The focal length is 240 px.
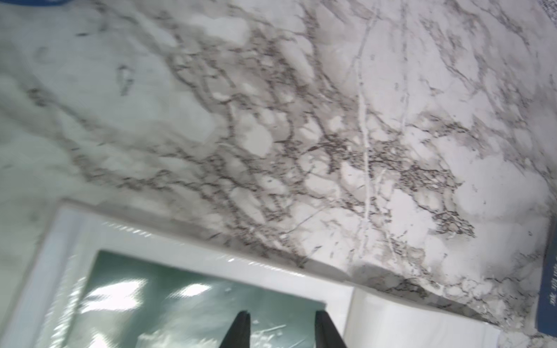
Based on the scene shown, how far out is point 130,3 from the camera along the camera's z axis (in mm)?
138

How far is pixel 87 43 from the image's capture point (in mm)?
129

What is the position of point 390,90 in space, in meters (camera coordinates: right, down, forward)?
(0.096, -0.067, 0.209)

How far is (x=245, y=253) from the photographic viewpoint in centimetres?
15.3

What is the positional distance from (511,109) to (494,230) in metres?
0.133

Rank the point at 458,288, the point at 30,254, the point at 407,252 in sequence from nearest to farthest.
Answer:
the point at 30,254 < the point at 407,252 < the point at 458,288

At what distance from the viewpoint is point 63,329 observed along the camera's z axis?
11.1 cm

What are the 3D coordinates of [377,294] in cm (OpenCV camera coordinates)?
(7.6, 8.7, 17.8)

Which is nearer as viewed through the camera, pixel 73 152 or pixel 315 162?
pixel 73 152

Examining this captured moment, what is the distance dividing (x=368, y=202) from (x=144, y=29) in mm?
187

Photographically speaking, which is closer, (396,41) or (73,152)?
(73,152)

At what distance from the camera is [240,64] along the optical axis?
0.160 meters

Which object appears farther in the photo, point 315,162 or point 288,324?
point 315,162

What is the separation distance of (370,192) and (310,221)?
0.193 ft

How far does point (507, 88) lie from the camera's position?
279 millimetres

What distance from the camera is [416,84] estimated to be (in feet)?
0.727

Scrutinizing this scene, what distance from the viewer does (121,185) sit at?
0.130 m

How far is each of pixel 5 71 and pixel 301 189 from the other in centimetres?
16.6

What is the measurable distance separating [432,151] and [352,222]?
109 mm

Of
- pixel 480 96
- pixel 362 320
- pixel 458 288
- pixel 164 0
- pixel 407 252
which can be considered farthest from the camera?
pixel 480 96

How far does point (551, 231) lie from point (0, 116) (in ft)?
1.723

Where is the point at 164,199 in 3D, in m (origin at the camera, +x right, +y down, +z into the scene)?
(-0.066, 0.014, 0.137)

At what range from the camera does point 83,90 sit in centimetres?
12.7
